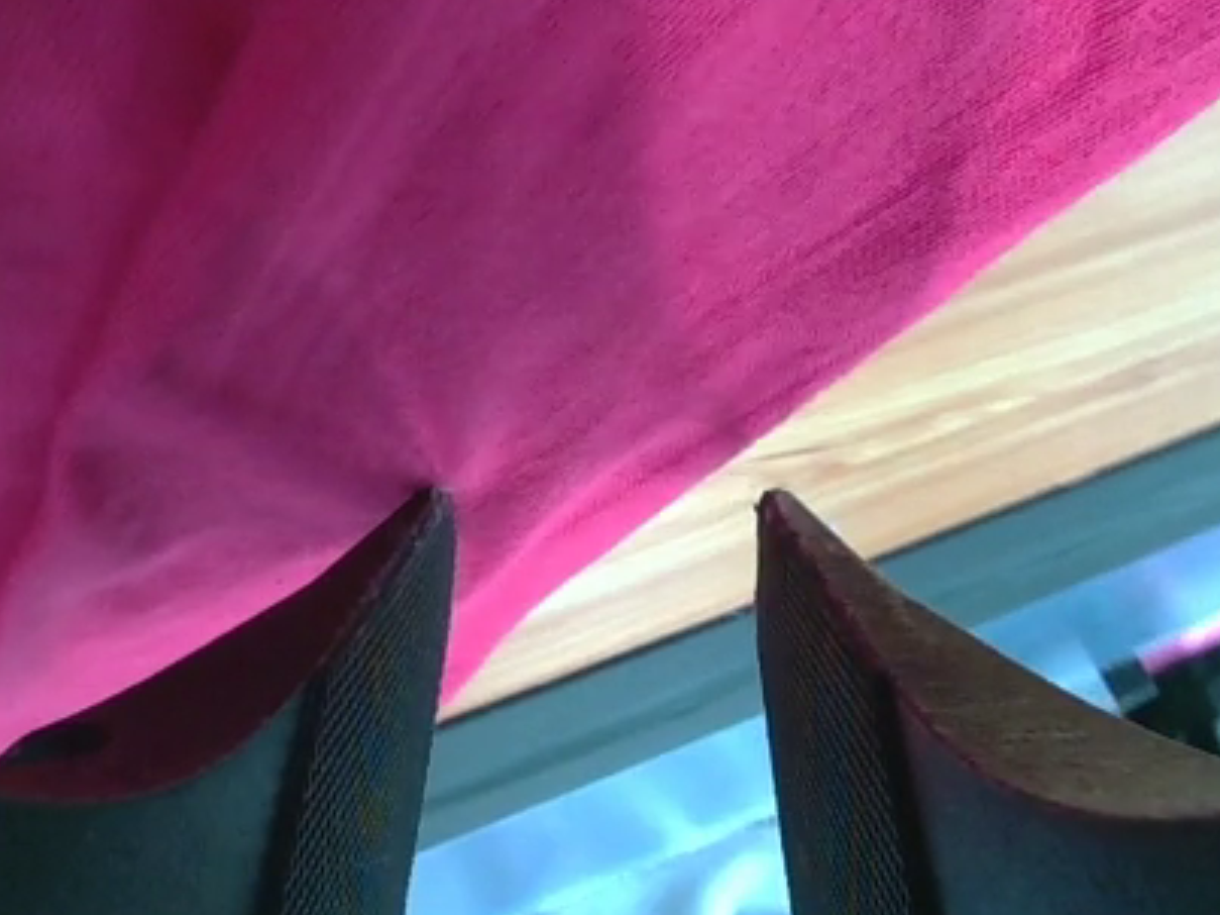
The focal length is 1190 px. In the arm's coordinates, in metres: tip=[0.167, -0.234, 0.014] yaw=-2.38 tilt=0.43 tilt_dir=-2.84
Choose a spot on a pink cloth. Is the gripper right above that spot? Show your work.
Pink cloth: at (240, 77)
Where the gripper would land: (590, 493)
Gap right in the picture ≈ -0.022 m
Gap up in the picture ≈ 0.077 m
Picture right, in the arm's axes = (cos(yaw), sin(yaw)) = (cos(-2.38), sin(-2.38)) = (-0.724, -0.690)
Picture up, in the arm's axes = (-sin(yaw), cos(yaw)) = (0.690, -0.724)
Move = gap right · picture right + gap up · picture up = -0.022 · (-0.724, -0.690) + 0.077 · (0.690, -0.724) = (0.069, -0.041) m
New position = tip + move = (0.167, -0.234) + (0.069, -0.041) = (0.236, -0.275) m
Distance to move = √(0.069² + (-0.041)²) = 0.080 m
Lined up (within 0.02 m)? 0.080 ≥ 0.02, so no
